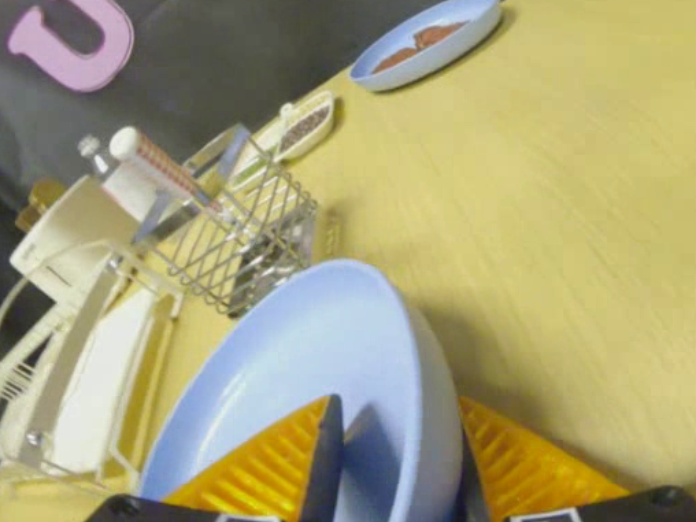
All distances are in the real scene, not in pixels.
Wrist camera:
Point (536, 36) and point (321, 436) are 42.0 centimeters apart.
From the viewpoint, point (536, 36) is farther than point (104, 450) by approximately 8.1 centimeters.
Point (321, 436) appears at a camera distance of 12.4 centimeters.
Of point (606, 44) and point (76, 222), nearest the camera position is point (606, 44).
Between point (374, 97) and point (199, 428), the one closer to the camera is point (199, 428).
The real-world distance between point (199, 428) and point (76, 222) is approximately 50.1 centimeters.
